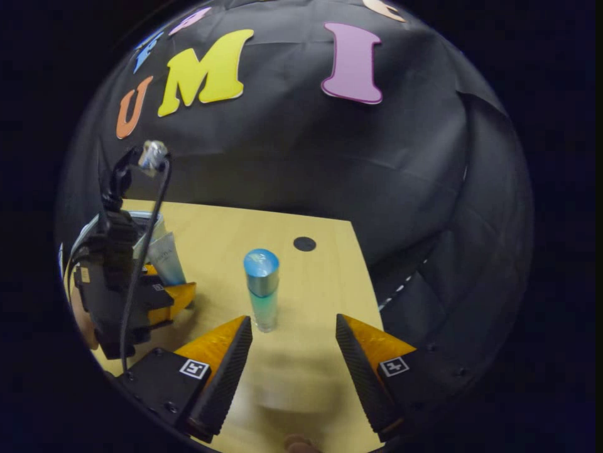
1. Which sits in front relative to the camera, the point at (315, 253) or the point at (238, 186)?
point at (315, 253)
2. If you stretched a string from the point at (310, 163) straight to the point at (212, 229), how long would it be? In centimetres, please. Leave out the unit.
33.3
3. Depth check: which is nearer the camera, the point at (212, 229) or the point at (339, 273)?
point at (339, 273)
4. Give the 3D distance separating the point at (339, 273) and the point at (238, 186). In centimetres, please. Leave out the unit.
41.1
